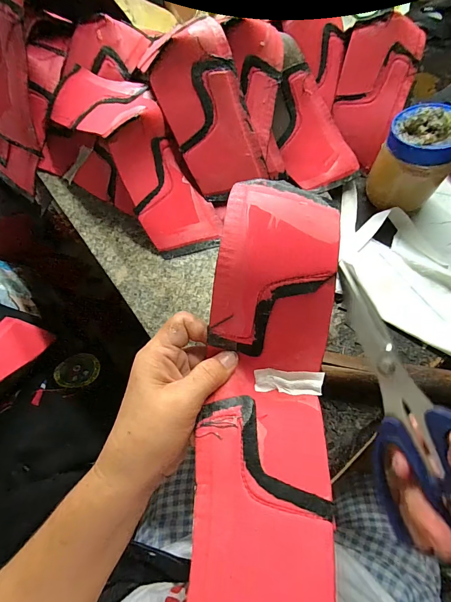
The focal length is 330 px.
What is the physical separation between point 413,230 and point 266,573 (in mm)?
378

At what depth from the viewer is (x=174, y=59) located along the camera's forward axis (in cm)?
32.0

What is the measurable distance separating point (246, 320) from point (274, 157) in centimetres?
23.6

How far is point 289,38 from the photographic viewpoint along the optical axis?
0.357 metres

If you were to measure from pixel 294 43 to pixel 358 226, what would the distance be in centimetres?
21.0

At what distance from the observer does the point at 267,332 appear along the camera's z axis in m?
0.240

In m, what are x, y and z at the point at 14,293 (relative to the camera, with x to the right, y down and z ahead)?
(-0.331, -0.012, 0.523)

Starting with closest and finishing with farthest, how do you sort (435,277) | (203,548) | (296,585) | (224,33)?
(296,585)
(203,548)
(224,33)
(435,277)

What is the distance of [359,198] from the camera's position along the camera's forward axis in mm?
413

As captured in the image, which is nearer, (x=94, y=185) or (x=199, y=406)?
(x=199, y=406)

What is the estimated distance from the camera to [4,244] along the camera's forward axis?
2.242 ft

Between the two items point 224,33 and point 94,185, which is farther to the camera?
point 94,185

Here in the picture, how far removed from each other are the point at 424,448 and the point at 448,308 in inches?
8.01

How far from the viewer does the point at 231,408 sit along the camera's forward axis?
226mm

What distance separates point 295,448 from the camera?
0.667 ft

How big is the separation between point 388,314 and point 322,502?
22.6cm

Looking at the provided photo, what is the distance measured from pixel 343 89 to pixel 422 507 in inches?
16.75

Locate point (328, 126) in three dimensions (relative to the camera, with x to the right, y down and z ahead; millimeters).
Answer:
(122, -208, 396)

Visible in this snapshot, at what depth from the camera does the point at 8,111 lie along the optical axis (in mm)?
375

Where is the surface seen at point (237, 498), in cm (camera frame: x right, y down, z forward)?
(0.7, 11.4, 19.2)

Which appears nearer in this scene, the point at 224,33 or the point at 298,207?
the point at 298,207

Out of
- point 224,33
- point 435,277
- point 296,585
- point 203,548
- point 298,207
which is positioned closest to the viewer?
point 296,585

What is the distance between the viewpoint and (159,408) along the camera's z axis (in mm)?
214
